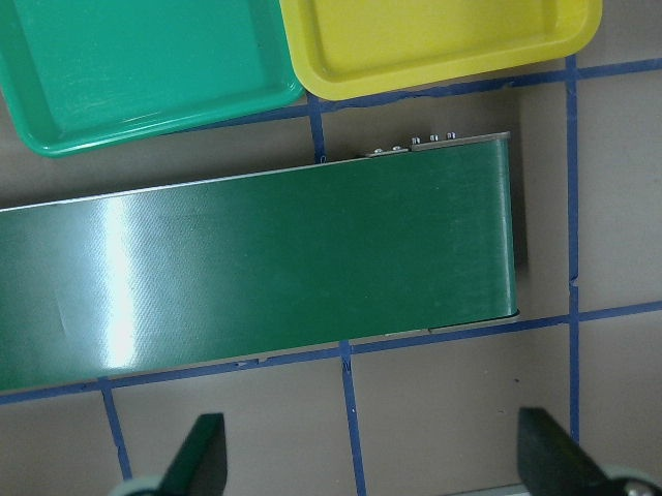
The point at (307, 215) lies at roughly 38.3 cm from the camera.
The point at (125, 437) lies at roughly 49.8 cm from the camera.
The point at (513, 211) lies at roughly 46.1 cm from the camera.
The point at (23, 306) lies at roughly 39.1 cm from the camera.
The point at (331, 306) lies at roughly 40.1 cm from the camera.
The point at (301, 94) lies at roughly 40.3 cm from the camera.
